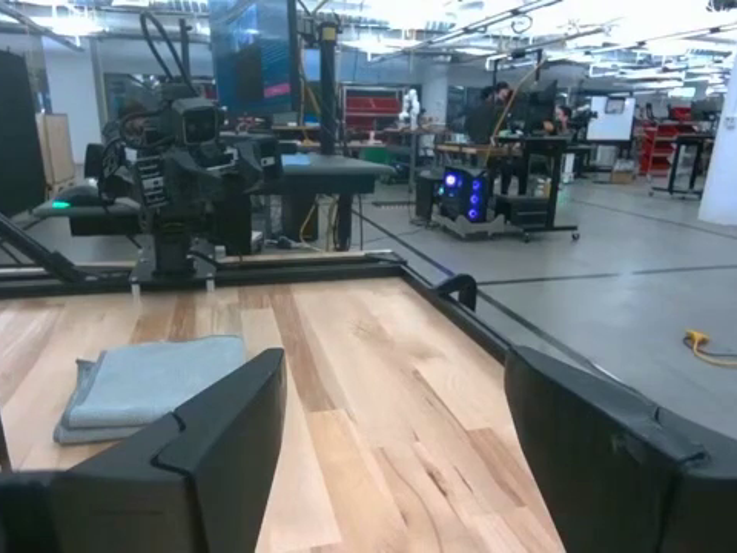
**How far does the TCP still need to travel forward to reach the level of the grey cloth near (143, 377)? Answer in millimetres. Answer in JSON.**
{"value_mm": 308}

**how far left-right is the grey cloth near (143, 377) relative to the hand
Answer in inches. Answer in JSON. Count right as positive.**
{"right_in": -8.0}

